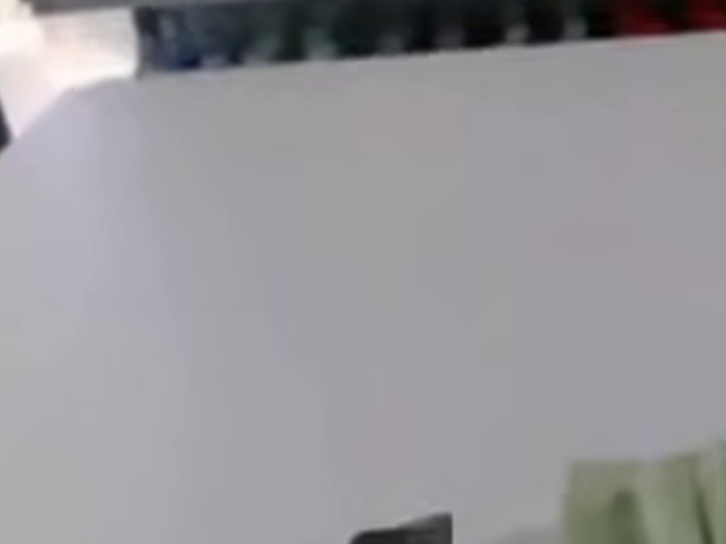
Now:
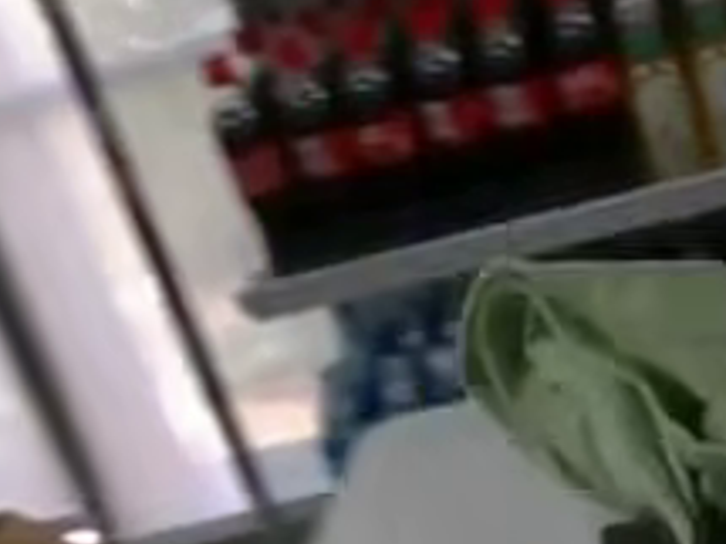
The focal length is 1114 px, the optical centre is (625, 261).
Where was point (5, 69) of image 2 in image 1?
out of view
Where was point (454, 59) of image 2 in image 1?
out of view
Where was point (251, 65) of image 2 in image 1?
out of view
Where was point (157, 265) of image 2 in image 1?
out of view
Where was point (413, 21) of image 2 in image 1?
out of view
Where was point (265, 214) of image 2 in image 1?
out of view
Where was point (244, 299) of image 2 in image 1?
out of view
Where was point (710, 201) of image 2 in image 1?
out of view
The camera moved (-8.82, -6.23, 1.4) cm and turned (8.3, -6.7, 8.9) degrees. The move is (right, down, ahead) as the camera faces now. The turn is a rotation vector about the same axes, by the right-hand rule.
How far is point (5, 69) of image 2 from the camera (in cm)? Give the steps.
Same point in image 1: out of view, so can't triangulate
Estimated depth ≈ 169.6 cm
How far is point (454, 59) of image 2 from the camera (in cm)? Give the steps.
Same point in image 1: out of view, so can't triangulate
Estimated depth ≈ 111.0 cm
